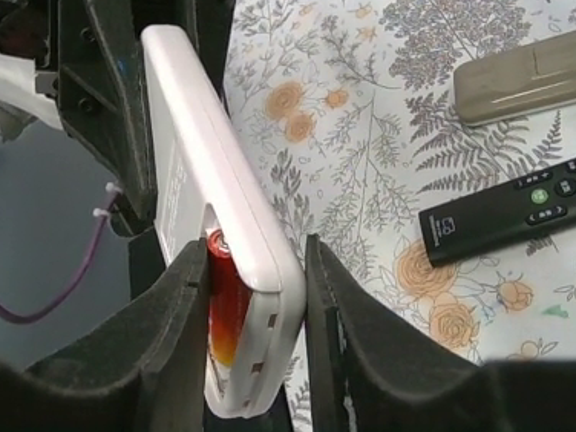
distance from fingertips to the red-orange battery at pixel (230, 293):
17 millimeters
